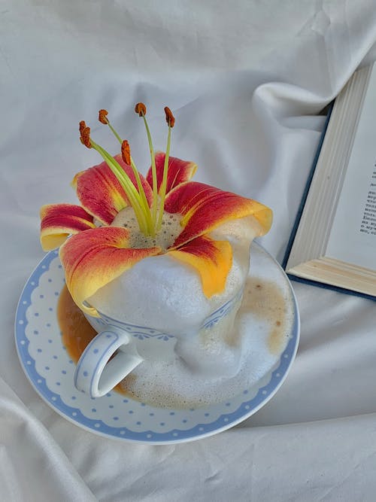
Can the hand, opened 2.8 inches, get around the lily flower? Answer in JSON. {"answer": false}
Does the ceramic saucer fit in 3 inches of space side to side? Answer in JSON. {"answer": false}
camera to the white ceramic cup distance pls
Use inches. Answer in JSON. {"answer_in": 17.6}
